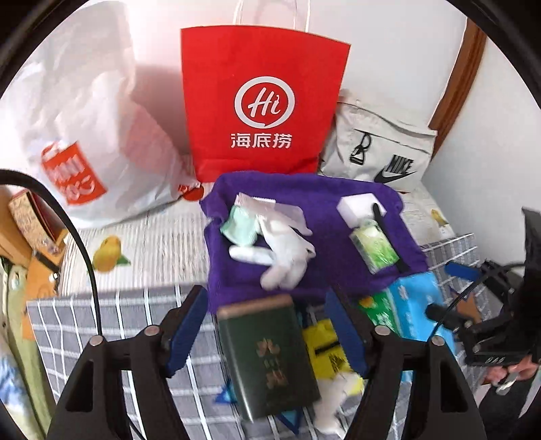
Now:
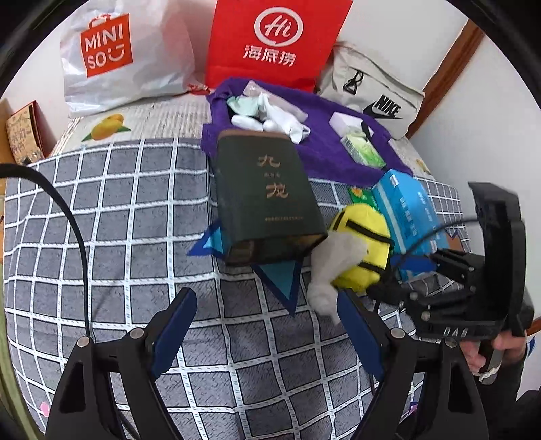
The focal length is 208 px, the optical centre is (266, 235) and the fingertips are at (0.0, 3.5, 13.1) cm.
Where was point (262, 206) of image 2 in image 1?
[264, 394]
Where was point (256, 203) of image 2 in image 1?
[258, 393]
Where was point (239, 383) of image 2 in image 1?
out of view
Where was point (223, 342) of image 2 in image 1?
out of view
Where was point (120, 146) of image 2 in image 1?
[126, 300]
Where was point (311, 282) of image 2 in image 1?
[316, 419]
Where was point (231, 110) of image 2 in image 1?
[227, 240]
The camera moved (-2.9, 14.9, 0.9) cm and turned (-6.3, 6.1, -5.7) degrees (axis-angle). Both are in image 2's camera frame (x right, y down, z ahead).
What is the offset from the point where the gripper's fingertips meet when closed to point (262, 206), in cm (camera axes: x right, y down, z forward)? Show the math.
Match in image 1: (264, 394)
Lens distortion: too large to triangulate
Depth ≈ 15.3 cm
Right of the camera = (x − centre x) × depth / focal length = (262 − 266) × 15.3 / 208 = -0.3 cm
Down from the camera = (y − centre y) × depth / focal length = (206 − 235) × 15.3 / 208 = -2.1 cm
From the fingertips = (right, down, depth) − fingertips = (-0.3, -2.1, 15.3) − (0.0, 3.5, 13.1) = (-0.3, -5.6, 2.2) cm
If I closed now, would that point be between the fingertips? no
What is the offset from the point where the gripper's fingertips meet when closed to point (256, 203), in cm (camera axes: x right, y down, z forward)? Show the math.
Match in image 1: (258, 393)
Lens distortion: too large to triangulate
Depth ≈ 15.3 cm
Right of the camera = (x − centre x) × depth / focal length = (256 − 266) × 15.3 / 208 = -0.7 cm
Down from the camera = (y − centre y) × depth / focal length = (203 − 235) × 15.3 / 208 = -2.4 cm
From the fingertips = (right, down, depth) − fingertips = (-0.7, -2.4, 15.3) − (0.0, 3.5, 13.1) = (-0.7, -5.9, 2.2) cm
If I closed now, would that point be between the fingertips? no
